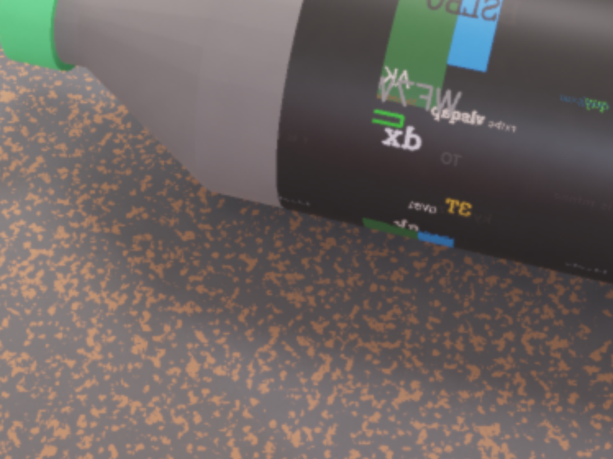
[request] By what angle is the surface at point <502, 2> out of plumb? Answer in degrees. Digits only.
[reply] 79
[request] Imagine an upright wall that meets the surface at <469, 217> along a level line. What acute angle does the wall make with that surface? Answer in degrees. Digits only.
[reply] 0
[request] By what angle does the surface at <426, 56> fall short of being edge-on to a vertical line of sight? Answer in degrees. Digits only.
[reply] 57
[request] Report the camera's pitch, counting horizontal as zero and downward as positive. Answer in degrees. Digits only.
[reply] 55
